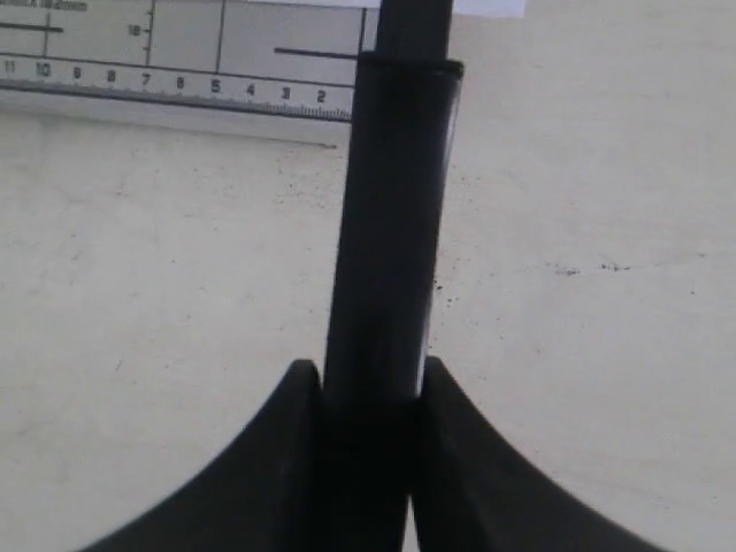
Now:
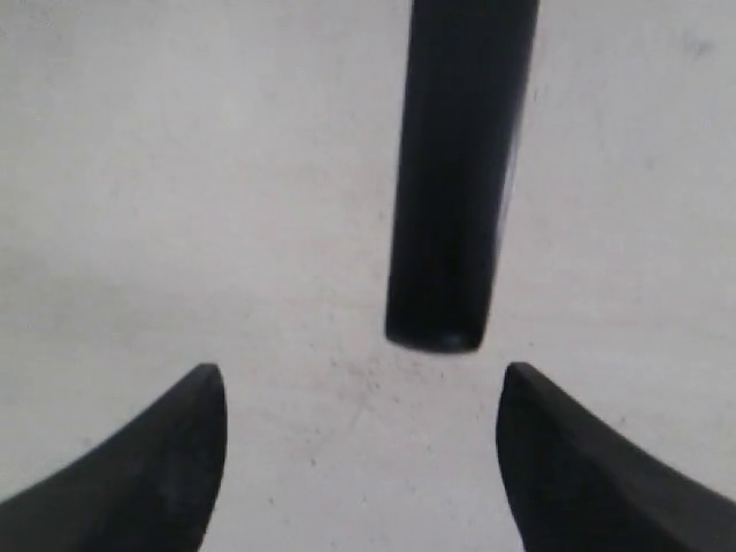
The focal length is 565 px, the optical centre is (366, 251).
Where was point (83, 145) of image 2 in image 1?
[95, 318]
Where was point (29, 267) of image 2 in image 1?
[46, 415]
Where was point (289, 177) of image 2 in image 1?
[264, 346]
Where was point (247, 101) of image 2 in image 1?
[231, 287]
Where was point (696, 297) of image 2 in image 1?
[585, 446]
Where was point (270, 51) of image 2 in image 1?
[251, 249]
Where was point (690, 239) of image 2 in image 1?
[579, 401]
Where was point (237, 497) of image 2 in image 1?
out of view
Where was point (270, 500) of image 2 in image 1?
out of view
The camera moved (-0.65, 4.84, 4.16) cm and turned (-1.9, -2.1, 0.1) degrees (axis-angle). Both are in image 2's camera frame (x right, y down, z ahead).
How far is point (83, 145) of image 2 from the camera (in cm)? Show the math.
In image 1: (95, 318)
Lens distortion: small
Without the rotation = (95, 318) rotated by (1.9, 2.1, -0.1) degrees = (121, 299)
Parallax in y = 299 - 145 = 154 px
Pixels from centre = 299 - 251 = 48 px
Depth = (focal length · move down - pixels from centre · move ahead) / parallax = (565 · 4.84 - 48 · 4.16) / 154 = (2734.6 - 199.68) / 154 = 2534.92 / 154 = 16.5 cm
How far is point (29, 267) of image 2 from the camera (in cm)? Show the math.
In image 1: (46, 415)
Lens distortion: small
Without the rotation = (46, 415) rotated by (1.9, 2.1, -0.1) degrees = (76, 392)
Parallax in y = 392 - 267 = 125 px
Pixels from centre = 392 - 251 = 141 px
Depth = (focal length · move down - pixels from centre · move ahead) / parallax = (565 · 4.84 - 141 · 4.16) / 125 = (2734.6 - 586.56) / 125 = 2148.04 / 125 = 17.2 cm
